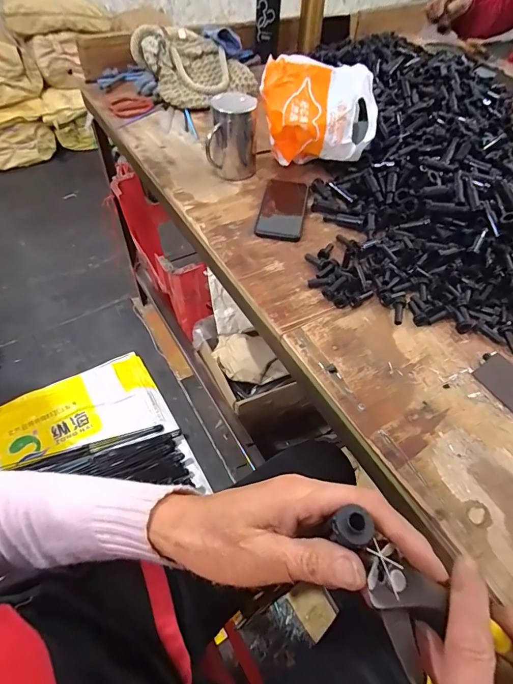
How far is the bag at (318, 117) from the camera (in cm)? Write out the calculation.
Opposite edges: (263, 108), (378, 108)
Real size ≈ 20.4 cm
Apparent size = 378 - 263 = 115 px
Focal length ≈ 400 px
Distance = focal length × real size / apparent size = 400 × 20.4 / 115 = 71.0 cm
